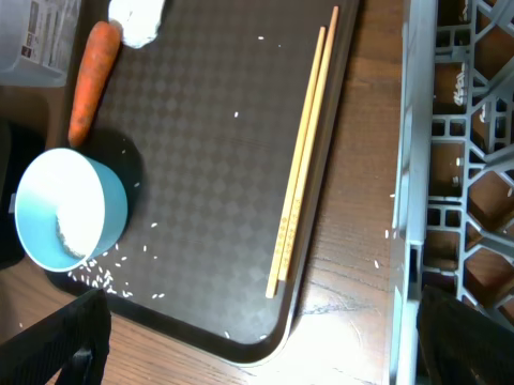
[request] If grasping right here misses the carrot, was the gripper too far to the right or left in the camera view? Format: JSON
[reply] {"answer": "right"}
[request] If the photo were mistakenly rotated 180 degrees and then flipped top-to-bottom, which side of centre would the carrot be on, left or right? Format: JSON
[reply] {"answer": "right"}
